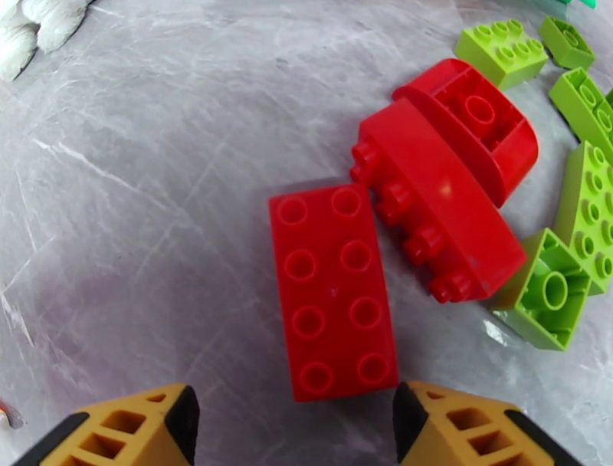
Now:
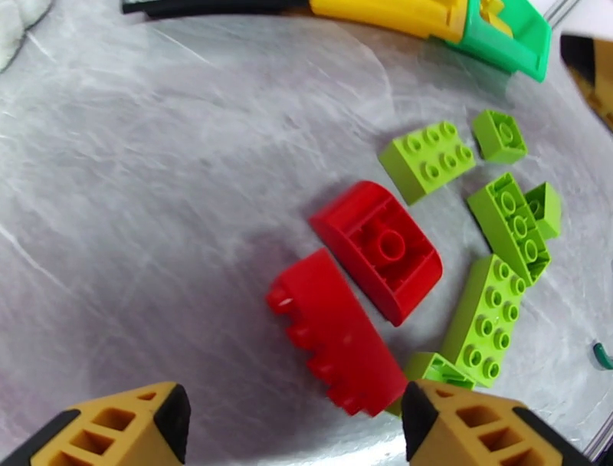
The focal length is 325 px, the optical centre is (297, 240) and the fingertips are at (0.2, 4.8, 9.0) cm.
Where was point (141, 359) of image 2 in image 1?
[207, 249]
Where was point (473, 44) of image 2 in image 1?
out of view
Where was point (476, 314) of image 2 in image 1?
[580, 198]
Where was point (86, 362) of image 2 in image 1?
[144, 261]
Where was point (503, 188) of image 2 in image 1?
[580, 84]
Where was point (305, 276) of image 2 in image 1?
[391, 119]
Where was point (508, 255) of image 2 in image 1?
[599, 144]
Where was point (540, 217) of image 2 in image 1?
out of view
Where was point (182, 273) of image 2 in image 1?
[259, 154]
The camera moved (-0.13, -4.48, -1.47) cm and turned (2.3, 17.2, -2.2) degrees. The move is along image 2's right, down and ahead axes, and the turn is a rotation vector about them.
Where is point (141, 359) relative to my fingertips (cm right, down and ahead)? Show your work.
Same point in image 1: (207, 249)
Lens distortion: too large to triangulate
Depth by eye ≈ 11.9 cm
Right of the camera ≈ -6.7 cm
Down from the camera ≈ 5.1 cm
From the fingertips = (right, down, depth) - fingertips = (-6.7, 5.1, 11.9) - (0.2, 4.8, 9.0) = (-6.9, 0.3, 2.9) cm
Between the fingers? no
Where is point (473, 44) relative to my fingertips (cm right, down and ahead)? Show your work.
Same point in image 1: out of view, so can't triangulate
Depth by eye ≈ 18.4 cm
Right of the camera ≈ 13.7 cm
Down from the camera ≈ -15.2 cm
From the fingertips = (right, down, depth) - fingertips = (13.7, -15.2, 18.4) - (0.2, 4.8, 9.0) = (13.5, -20.0, 9.4) cm
Between the fingers? no
